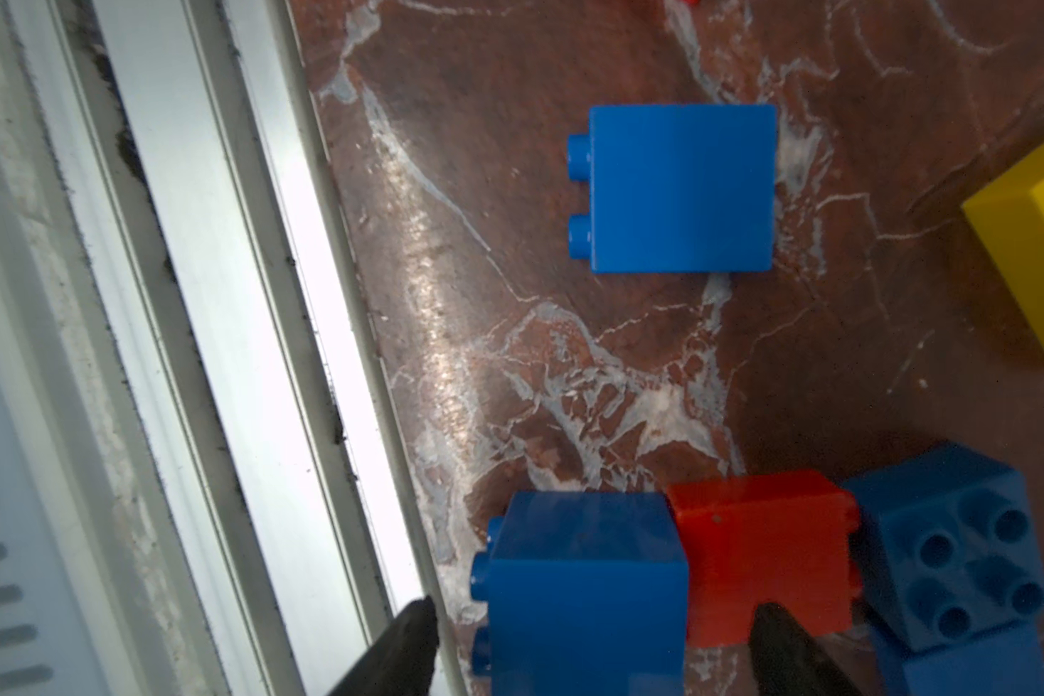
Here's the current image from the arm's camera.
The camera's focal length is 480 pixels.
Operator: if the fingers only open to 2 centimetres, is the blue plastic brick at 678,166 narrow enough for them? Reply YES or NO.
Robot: NO
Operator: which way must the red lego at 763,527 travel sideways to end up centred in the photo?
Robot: left
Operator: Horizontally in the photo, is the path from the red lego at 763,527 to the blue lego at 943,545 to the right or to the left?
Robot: right
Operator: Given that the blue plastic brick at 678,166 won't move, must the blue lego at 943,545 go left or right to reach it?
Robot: left
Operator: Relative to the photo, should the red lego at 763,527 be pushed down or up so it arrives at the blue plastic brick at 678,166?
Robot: up
